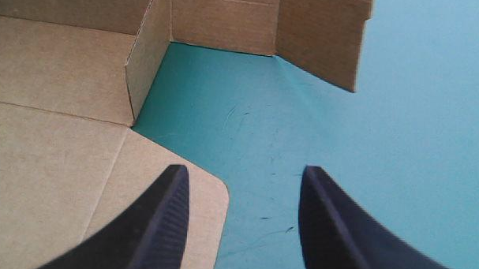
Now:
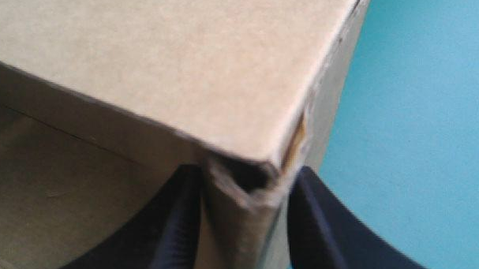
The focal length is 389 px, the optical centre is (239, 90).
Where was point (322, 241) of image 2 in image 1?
on the gripper
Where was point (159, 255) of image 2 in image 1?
on the gripper
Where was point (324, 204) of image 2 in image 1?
on the gripper
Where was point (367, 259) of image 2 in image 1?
on the gripper
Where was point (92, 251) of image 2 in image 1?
on the gripper
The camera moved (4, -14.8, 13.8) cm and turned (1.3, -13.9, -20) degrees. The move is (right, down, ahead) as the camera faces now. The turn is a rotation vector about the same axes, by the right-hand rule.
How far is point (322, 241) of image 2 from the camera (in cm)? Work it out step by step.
Same point in image 1: it moves with the camera, so can't triangulate
Depth by eye ~ 8.1 cm
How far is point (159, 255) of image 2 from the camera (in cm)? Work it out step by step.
Same point in image 1: it moves with the camera, so can't triangulate
Depth by eye ~ 7.2 cm
